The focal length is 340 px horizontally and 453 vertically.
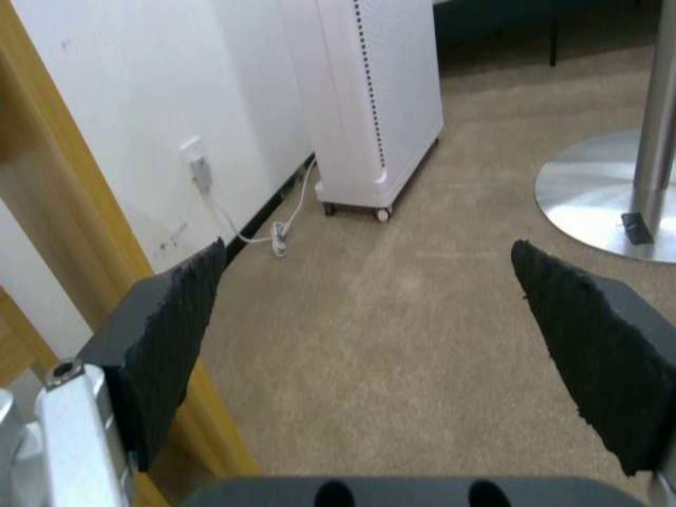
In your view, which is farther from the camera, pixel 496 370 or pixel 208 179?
pixel 208 179

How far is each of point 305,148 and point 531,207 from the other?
3.623 ft

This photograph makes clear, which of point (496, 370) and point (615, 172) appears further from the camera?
point (615, 172)

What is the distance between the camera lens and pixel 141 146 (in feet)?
3.77

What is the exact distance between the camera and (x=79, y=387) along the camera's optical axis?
0.06 meters

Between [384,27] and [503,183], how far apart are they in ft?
1.94

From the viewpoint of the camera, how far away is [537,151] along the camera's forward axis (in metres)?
1.33

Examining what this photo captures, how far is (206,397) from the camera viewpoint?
538 mm

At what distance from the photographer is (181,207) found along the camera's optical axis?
50.65 inches

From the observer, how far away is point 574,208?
1017 mm

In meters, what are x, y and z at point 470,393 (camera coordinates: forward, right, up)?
(0.749, 0.291, -0.229)

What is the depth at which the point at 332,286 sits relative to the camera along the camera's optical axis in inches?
44.10

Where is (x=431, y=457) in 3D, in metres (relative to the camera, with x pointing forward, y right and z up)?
(0.683, 0.188, -0.306)

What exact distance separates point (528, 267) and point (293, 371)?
0.86m

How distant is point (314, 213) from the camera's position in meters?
1.48

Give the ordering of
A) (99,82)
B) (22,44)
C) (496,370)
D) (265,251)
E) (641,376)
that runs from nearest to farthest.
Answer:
(641,376) < (22,44) < (496,370) < (99,82) < (265,251)

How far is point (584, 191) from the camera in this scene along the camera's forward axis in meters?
1.05

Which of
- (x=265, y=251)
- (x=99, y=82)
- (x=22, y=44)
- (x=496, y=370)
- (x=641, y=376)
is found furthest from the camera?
(x=265, y=251)

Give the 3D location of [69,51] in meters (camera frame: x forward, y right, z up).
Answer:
(0.962, -0.756, 0.430)

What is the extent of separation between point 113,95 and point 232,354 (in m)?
0.71

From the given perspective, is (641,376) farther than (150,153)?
No

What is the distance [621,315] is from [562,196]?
1.19m

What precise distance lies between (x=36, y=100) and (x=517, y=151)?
1.46 metres
